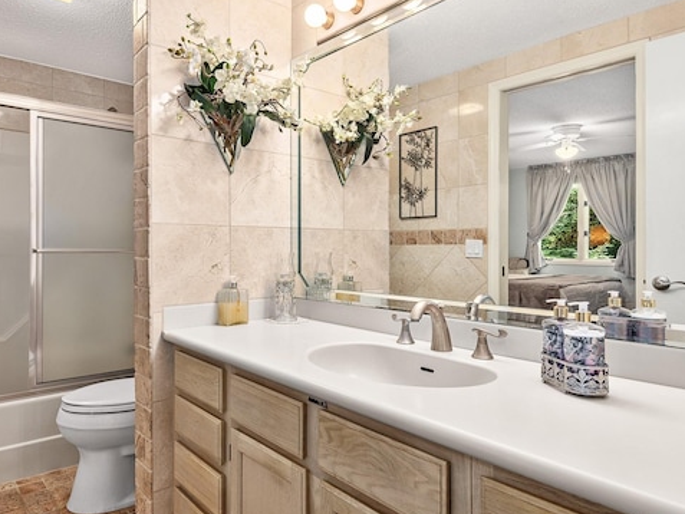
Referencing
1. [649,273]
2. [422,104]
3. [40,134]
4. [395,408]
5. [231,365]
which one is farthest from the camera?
[40,134]

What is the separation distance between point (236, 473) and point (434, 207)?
102cm

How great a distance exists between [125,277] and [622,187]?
267cm

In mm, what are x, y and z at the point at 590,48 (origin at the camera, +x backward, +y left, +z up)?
(-1225, -614, 519)

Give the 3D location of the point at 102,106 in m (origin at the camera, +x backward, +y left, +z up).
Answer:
(-3.26, 1.69, 1.06)

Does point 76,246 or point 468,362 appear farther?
point 76,246

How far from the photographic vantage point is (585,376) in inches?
37.9

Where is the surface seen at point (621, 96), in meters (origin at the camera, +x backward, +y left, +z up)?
(-1.16, -0.65, 0.38)

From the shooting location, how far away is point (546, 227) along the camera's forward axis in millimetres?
1275

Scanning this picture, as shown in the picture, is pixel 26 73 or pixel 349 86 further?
pixel 26 73

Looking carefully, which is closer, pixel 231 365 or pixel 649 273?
pixel 649 273

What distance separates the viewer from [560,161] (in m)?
1.25

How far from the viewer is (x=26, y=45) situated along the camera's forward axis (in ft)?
8.94

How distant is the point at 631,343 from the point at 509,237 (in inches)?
15.8

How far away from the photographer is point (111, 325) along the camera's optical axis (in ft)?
9.31

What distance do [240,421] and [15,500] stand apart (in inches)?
62.3

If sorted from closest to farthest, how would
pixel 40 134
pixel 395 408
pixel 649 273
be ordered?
pixel 395 408, pixel 649 273, pixel 40 134

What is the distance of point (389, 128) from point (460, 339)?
788mm

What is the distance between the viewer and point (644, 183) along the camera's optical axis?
3.68ft

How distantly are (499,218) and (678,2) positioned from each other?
0.62m

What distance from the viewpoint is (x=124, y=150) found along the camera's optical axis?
2.86 m

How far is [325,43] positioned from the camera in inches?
77.5

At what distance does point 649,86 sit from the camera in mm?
1129
